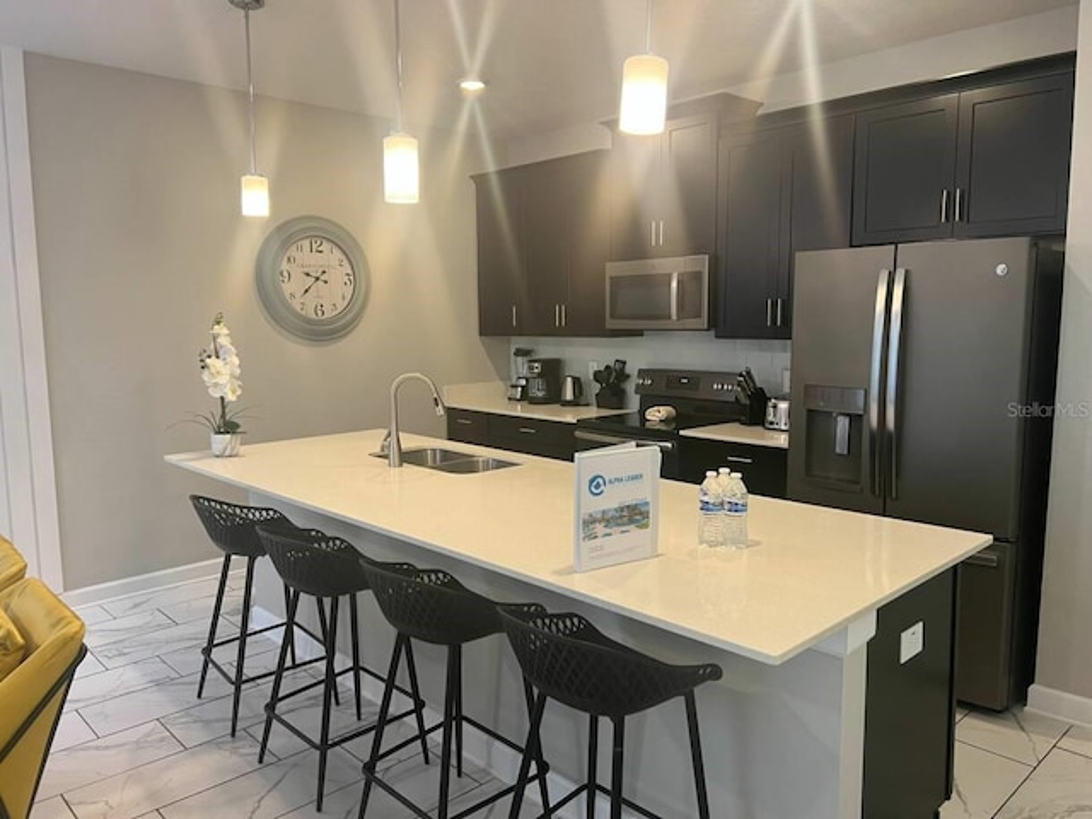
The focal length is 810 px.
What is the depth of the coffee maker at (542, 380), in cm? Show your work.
Opposite edges: (544, 357), (544, 403)
Real span ≈ 30.7 cm
Span in pixels = 403 − 357 = 46 px
Distance from the camera = focal length × real span / span in pixels = 810 × 30.7 / 46 = 540.6 cm
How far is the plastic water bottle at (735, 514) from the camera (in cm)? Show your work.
Opposite edges: (736, 472), (734, 546)
Real span ≈ 18.5 cm
Span in pixels = √((736 − 734)² + (546 − 472)²) = 74 px
Distance from the camera = focal length × real span / span in pixels = 810 × 18.5 / 74 = 202.5 cm
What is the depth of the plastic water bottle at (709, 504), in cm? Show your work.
Opposite edges: (710, 470), (710, 547)
Real span ≈ 19.1 cm
Span in pixels = 547 − 470 = 77 px
Distance from the camera = focal length × real span / span in pixels = 810 × 19.1 / 77 = 200.9 cm
